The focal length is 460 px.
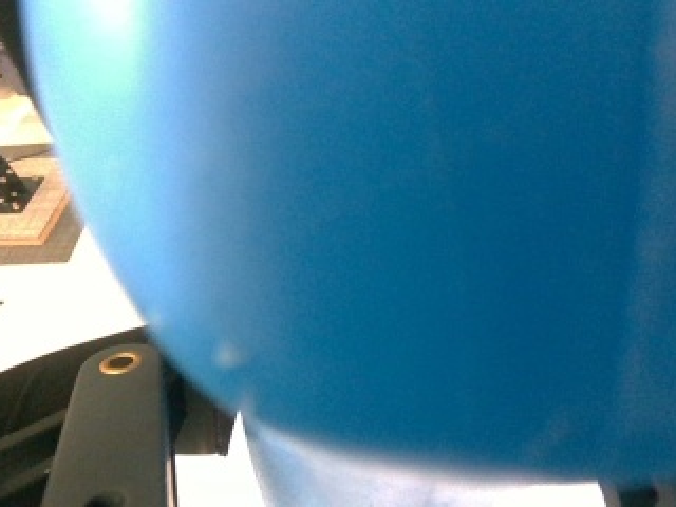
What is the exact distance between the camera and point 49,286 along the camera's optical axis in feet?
3.736

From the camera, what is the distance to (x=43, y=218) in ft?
4.289

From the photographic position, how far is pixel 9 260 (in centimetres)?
119.3

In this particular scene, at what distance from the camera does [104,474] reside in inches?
2.17

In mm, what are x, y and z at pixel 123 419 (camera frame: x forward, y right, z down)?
(66, -31, 24)

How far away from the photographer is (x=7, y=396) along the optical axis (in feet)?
1.189

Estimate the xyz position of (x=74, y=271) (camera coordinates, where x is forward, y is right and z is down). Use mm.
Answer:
(1172, -692, 47)

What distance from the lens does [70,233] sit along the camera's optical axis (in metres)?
1.268

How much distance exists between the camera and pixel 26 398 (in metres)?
0.359

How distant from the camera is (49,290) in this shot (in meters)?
1.128

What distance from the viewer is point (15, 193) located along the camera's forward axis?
1.370 m

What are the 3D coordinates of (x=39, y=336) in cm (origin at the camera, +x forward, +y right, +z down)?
(103.0, -69.5, 19.4)
